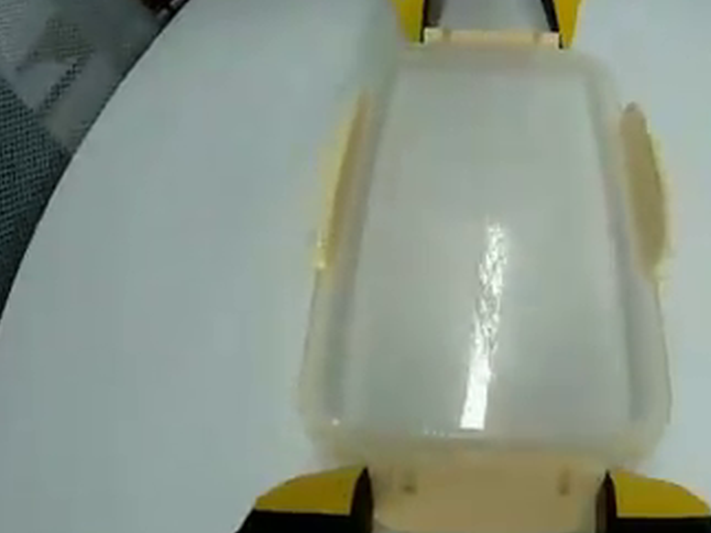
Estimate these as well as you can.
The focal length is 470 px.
Q: Find the depth of point (75,214).
A: 209 millimetres.
Q: Give me the depth of point (527,355).
A: 131 millimetres.
Q: What depth does the camera see point (491,280) at?
A: 145 millimetres.
Q: Which one's nearer, point (668,501) or point (326,434)?
A: Point (668,501).
Q: Could you estimate how far point (331,320) is from the camera?
A: 152 millimetres.
Q: In this picture, how far from the camera is point (203,417)?
A: 147 millimetres.
